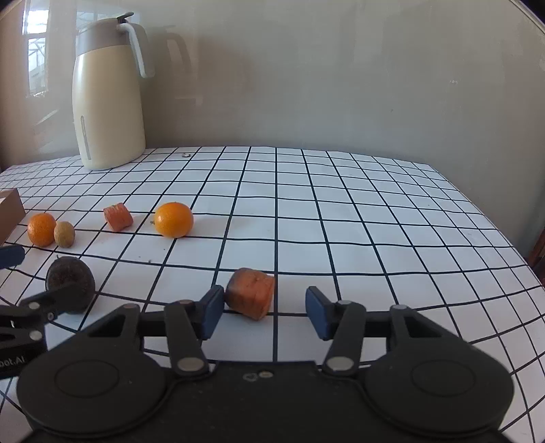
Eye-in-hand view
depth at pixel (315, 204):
28.6cm
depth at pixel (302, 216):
26.6cm
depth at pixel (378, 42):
33.9cm
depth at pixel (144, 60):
29.0cm
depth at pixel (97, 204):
27.6cm
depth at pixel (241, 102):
42.5cm
